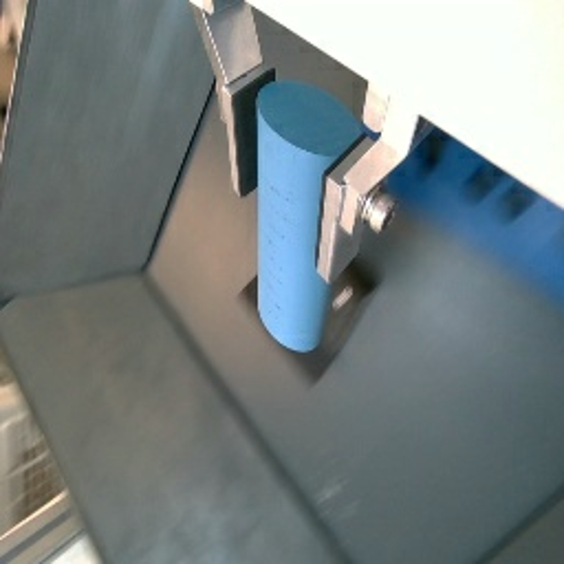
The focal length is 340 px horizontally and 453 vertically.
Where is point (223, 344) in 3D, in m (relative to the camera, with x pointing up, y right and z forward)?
(-0.066, -0.073, 0.481)

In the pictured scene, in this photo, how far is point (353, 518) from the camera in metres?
0.404

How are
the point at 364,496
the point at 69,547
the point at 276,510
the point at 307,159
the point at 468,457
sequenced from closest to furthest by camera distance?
the point at 307,159 < the point at 468,457 < the point at 364,496 < the point at 276,510 < the point at 69,547

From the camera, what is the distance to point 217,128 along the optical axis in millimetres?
454

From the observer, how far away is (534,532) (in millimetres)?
305

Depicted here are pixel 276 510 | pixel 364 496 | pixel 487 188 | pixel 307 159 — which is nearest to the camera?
pixel 307 159

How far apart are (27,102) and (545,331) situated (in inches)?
23.54

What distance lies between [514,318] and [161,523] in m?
0.423

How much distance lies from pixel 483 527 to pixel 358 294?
0.691 feet

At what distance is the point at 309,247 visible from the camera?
0.142 metres

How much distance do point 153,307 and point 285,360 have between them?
0.225 metres

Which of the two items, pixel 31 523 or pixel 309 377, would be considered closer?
pixel 309 377

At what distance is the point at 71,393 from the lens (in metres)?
0.478

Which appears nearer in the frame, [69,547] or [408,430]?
[408,430]

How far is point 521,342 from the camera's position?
0.308 m

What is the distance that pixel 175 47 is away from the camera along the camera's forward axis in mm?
422

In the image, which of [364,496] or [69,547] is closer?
[364,496]

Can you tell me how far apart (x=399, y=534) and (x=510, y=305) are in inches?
8.64

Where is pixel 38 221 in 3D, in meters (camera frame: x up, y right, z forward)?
(0.065, -0.341, 0.490)

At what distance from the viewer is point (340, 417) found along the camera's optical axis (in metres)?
0.402

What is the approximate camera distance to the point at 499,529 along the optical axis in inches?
12.96

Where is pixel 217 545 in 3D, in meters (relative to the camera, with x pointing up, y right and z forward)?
(-0.239, -0.071, 0.412)

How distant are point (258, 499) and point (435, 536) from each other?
202 mm
